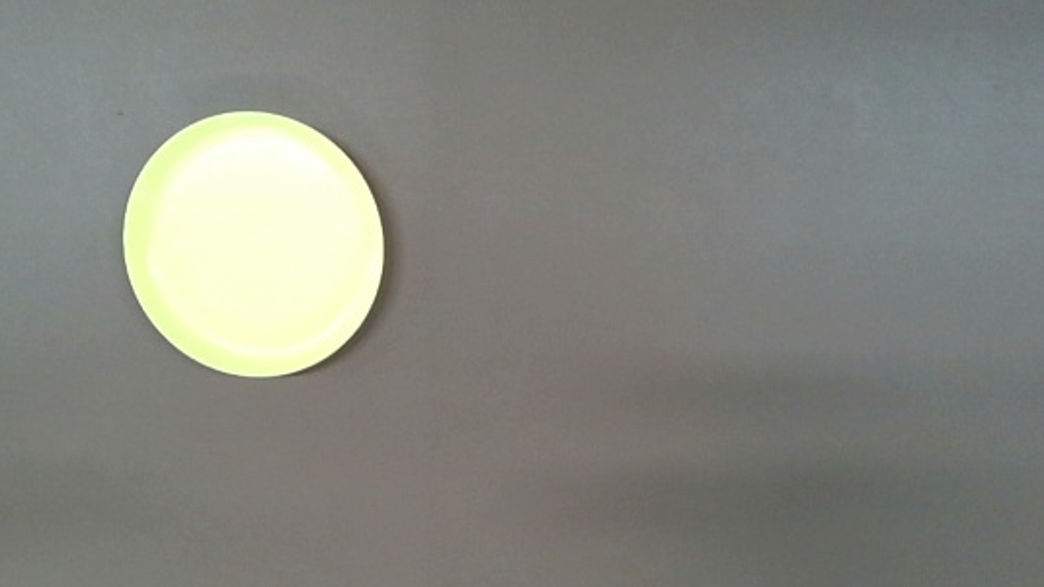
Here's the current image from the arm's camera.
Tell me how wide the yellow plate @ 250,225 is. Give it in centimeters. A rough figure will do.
Close to 18 centimeters.

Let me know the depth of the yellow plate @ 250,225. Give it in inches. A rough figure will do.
Estimated at 21 inches.

